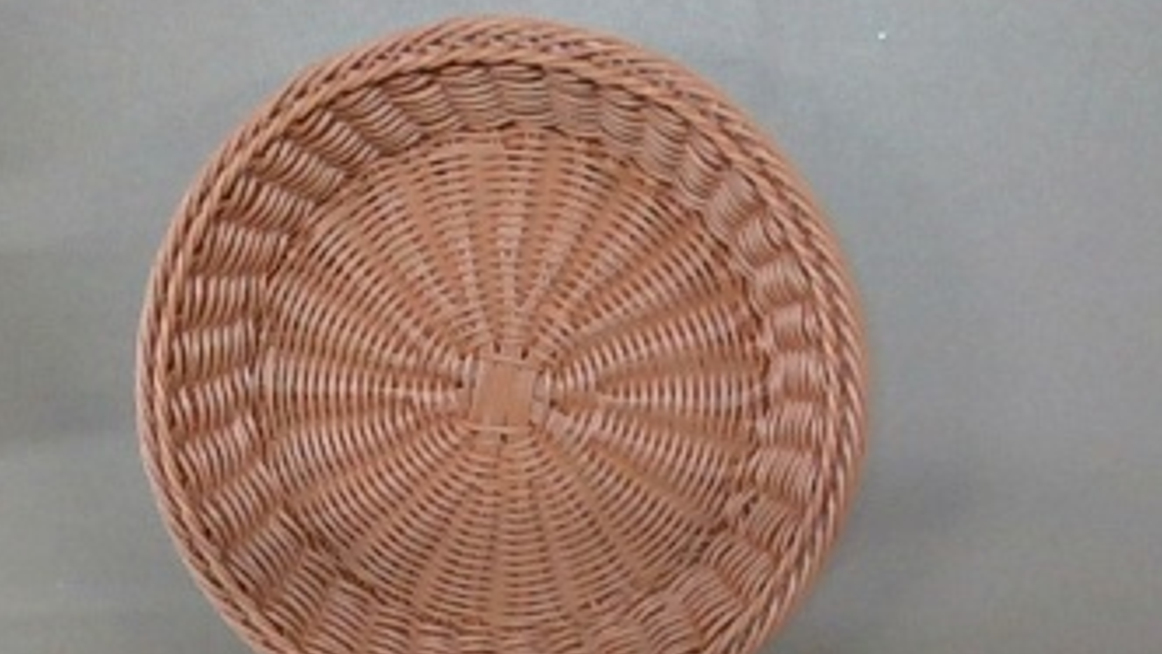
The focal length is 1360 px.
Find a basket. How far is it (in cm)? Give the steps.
Position in the image: (505, 372)
Edge pixels: (138, 382), (862, 382)
Size in pixels = 862 - 138 = 724 px
True size: about 29.0 cm
Depth = focal length * true size / size in pixels = 1360 * 29.0 / 724 = 54.5 cm
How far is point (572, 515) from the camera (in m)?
0.595
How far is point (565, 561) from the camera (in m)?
0.600
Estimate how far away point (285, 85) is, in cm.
51.7
